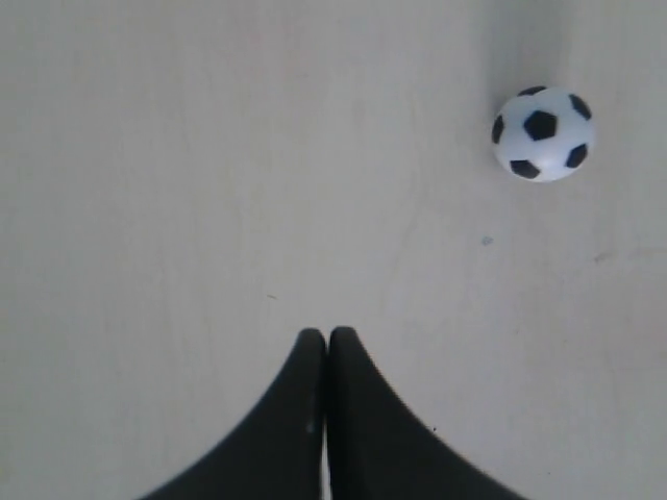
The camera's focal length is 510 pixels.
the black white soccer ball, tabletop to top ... 0.03 meters.
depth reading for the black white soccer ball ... 0.18 meters.
